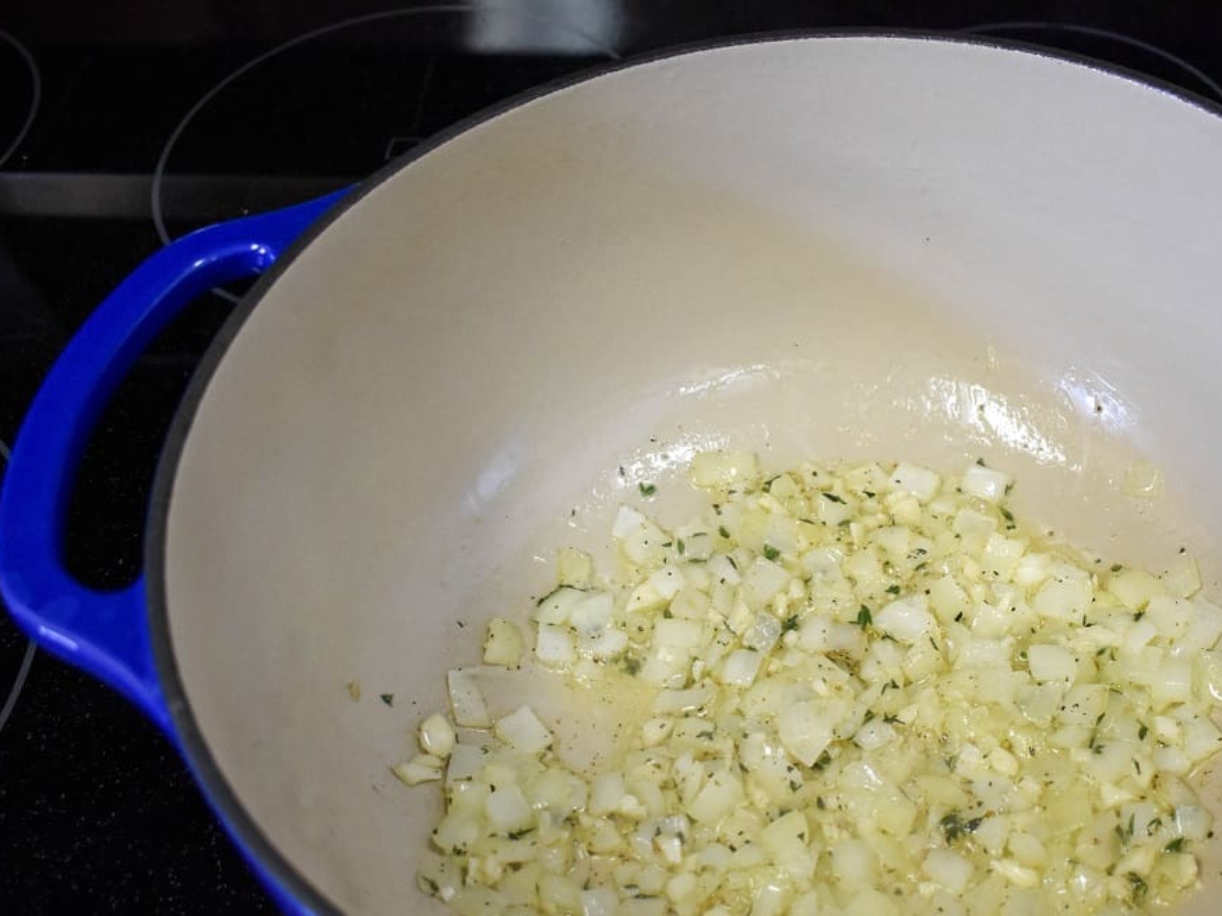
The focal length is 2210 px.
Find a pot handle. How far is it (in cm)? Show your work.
Location: (63, 444)
Opposite edges: (43, 645), (189, 233)
Span in the image = sqrt((189 - 43)^2 + (645 - 233)^2) = 437 px
True span: about 9.0 cm
Depth = focal length * true span / span in the image = 2210 * 9.0 / 437 = 45.5 cm
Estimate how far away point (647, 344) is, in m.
0.597
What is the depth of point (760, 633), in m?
0.548
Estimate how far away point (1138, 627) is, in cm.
54.2
